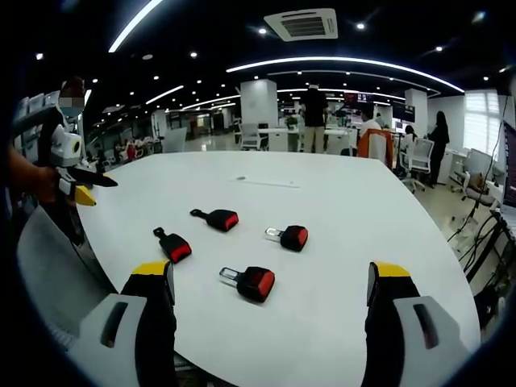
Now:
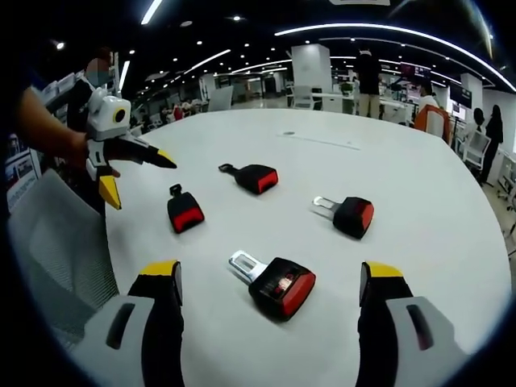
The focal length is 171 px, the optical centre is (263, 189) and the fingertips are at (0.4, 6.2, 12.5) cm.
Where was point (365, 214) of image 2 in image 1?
[301, 235]
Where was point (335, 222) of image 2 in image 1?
[282, 243]
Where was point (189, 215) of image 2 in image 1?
[181, 250]
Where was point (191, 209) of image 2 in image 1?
[182, 245]
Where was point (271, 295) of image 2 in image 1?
[251, 285]
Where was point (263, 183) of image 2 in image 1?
[228, 223]
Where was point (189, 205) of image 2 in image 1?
[180, 243]
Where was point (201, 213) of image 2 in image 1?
[189, 248]
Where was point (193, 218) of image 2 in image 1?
[183, 251]
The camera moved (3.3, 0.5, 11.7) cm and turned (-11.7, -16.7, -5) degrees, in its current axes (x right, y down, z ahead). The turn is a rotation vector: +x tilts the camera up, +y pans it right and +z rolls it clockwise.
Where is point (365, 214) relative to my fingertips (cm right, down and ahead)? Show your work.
In image 1: (301, 235)
Lens distortion: too large to triangulate
Estimated depth: about 18.9 cm
Right of the camera: about 13.0 cm
Down from the camera: about 3.3 cm
From the fingertips = (right, down, depth) - fingertips = (13.0, 3.3, 18.9) - (0.4, 6.2, 12.5) = (12.6, -2.9, 6.4) cm
Between the fingers? no
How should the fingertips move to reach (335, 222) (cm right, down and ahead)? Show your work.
In image 1: (282, 243)
Lens distortion: too large to triangulate
Estimated depth: about 20.4 cm
Right of the camera: about 9.3 cm
Down from the camera: about 4.3 cm
From the fingertips = (right, down, depth) - fingertips = (9.3, 4.3, 20.4) - (0.4, 6.2, 12.5) = (8.9, -1.9, 7.9) cm
Between the fingers? no
